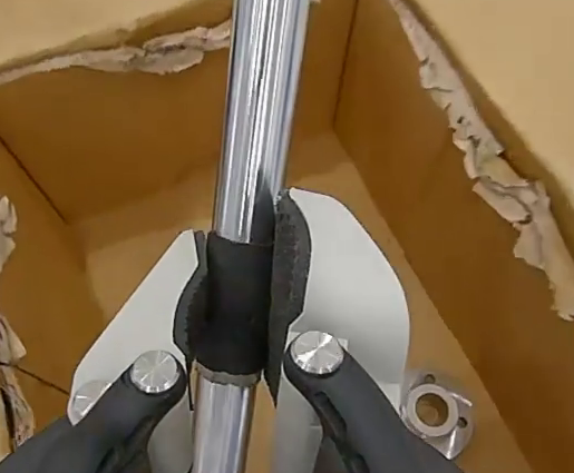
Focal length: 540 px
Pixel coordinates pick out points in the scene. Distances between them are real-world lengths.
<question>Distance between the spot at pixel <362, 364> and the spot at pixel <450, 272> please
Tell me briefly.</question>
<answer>It's about 251 mm.</answer>
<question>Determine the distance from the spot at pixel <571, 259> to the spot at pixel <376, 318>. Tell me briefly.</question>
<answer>Approximately 164 mm.</answer>
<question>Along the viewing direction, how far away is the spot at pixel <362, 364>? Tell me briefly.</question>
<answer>Maybe 89 mm.</answer>
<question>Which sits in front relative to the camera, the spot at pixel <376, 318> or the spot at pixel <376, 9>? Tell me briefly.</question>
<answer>Closer: the spot at pixel <376, 318></answer>
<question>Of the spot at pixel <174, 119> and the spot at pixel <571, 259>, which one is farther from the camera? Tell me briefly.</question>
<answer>It's the spot at pixel <174, 119>.</answer>
